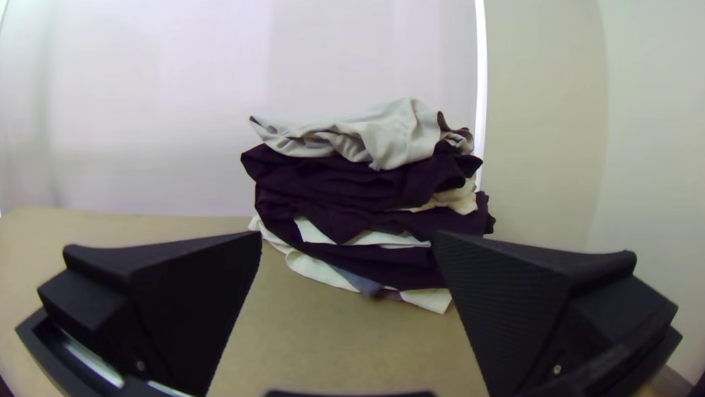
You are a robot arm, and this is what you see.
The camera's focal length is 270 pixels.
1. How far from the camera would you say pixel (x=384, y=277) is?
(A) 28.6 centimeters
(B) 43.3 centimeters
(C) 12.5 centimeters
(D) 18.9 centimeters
(A)
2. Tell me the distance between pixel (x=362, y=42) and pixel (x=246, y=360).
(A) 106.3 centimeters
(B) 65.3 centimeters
(B)
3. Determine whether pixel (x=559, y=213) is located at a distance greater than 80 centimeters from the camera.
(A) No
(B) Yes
(A)
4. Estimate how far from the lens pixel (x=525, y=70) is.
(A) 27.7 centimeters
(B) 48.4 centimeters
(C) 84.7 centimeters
(B)
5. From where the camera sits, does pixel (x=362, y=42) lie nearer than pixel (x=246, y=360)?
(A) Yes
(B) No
(B)
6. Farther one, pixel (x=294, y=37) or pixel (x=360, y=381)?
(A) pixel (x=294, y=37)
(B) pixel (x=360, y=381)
(A)
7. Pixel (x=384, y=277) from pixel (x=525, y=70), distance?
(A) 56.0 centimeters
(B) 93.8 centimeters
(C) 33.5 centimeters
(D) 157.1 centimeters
(A)
